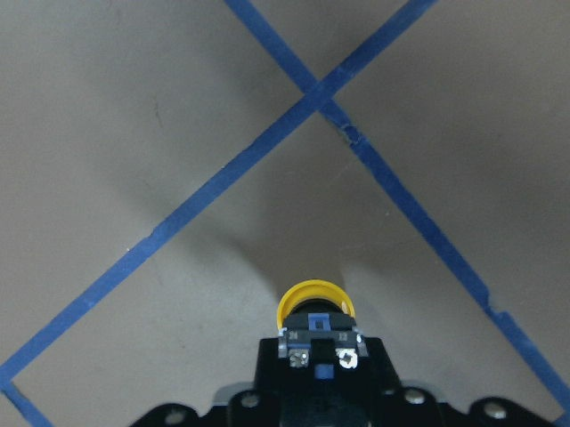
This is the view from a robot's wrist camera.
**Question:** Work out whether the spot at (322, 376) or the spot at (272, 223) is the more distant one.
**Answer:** the spot at (272, 223)

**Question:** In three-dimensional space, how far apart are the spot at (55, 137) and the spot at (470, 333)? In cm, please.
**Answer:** about 25.5 centimetres

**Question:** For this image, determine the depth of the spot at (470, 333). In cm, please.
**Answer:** about 23.6 centimetres

